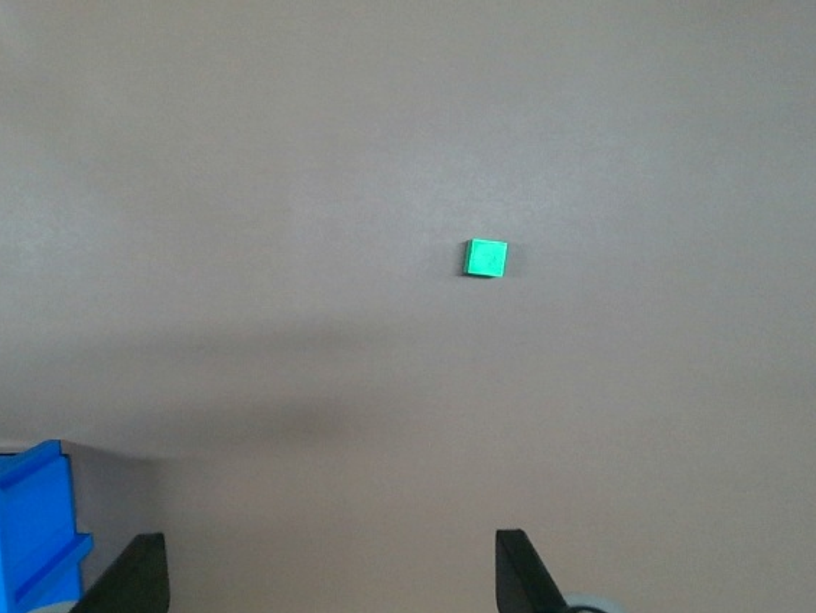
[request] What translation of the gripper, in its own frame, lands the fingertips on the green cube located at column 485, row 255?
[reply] right 0.133 m, then up 0.096 m, then forward 0.415 m
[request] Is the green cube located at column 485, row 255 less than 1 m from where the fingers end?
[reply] yes
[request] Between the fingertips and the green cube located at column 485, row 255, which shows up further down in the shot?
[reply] the fingertips
